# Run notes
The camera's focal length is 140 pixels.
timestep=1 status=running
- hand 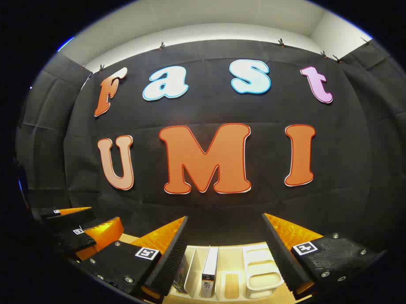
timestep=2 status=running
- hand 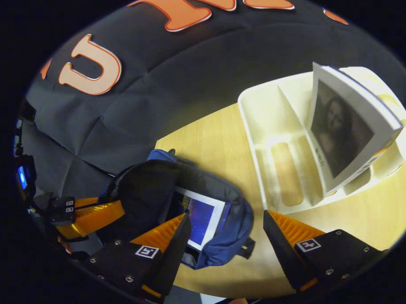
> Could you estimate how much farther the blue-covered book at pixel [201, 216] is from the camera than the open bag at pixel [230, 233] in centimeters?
About 6.1 cm.
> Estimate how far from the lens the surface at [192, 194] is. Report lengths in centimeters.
About 36.3 cm.
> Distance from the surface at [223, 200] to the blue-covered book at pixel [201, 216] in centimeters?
About 7.3 cm.
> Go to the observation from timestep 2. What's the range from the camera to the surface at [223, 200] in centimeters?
About 33.4 cm.
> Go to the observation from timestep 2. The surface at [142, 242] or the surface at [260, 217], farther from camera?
The surface at [260, 217].
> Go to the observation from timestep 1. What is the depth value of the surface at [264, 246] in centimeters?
About 34.3 cm.
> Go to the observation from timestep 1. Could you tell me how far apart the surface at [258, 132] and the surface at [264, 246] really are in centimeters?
About 50.8 cm.
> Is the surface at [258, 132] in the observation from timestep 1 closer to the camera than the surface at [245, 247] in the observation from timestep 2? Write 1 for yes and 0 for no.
0
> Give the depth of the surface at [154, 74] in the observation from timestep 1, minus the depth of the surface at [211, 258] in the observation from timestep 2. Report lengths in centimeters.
39.2 cm.
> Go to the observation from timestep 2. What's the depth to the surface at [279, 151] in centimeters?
About 31.2 cm.
